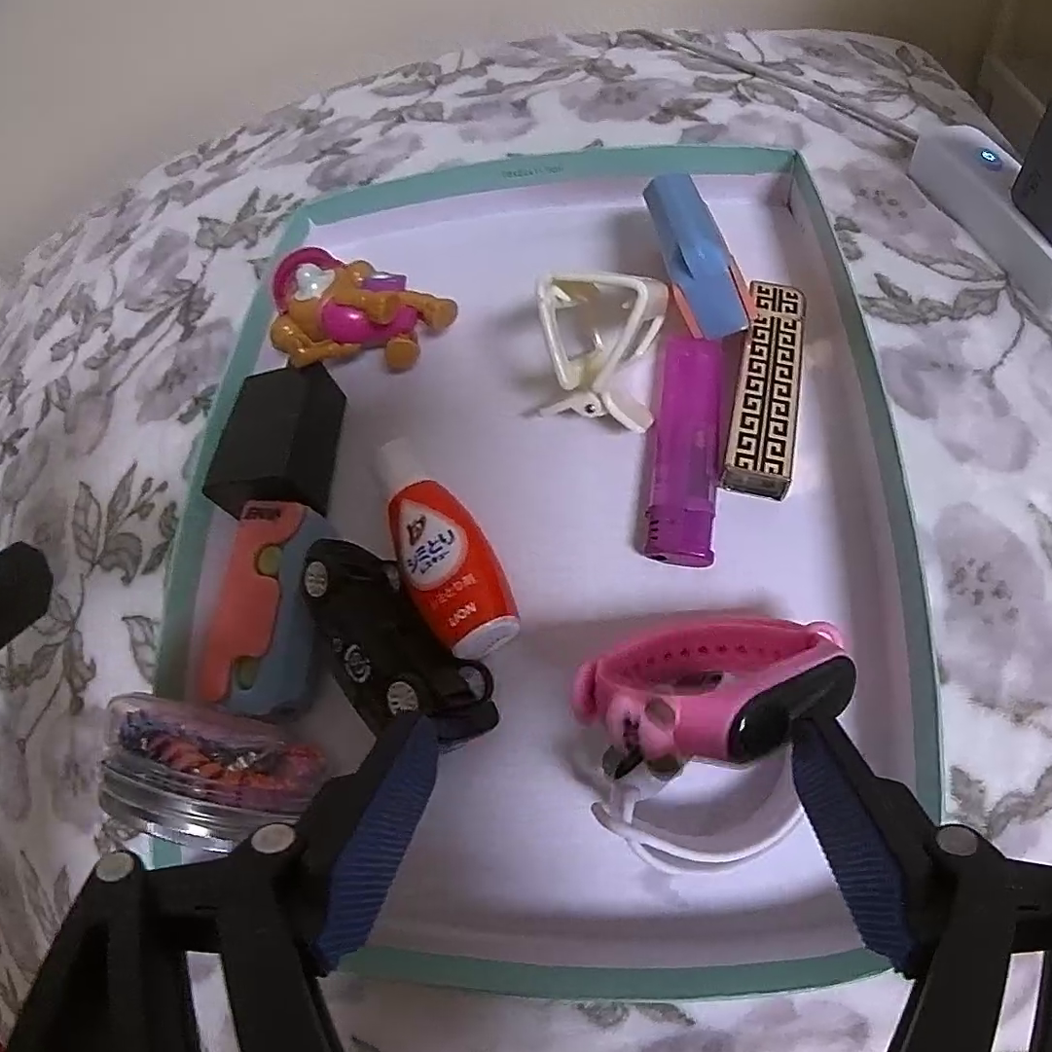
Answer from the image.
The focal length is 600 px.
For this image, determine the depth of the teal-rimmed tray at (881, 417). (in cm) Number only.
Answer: 16.2
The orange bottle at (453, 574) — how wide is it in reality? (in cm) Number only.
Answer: 2.7
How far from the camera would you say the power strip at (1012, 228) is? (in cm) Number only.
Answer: 19.4
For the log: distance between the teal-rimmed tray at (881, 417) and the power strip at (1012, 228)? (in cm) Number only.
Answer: 15.0
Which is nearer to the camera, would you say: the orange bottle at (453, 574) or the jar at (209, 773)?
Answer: jar
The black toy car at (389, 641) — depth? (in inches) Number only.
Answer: 5.9
